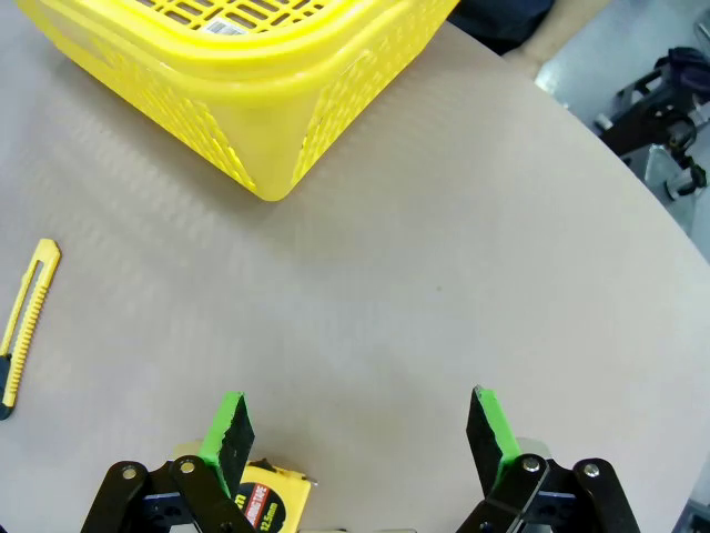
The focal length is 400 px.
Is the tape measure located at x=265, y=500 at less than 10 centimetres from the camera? No
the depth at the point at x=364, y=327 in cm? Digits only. 25.7
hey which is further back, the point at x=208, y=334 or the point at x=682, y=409 point at x=682, y=409
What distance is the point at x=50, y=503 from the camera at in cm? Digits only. 20.1
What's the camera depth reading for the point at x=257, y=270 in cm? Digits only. 25.4
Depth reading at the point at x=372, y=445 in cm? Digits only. 24.4
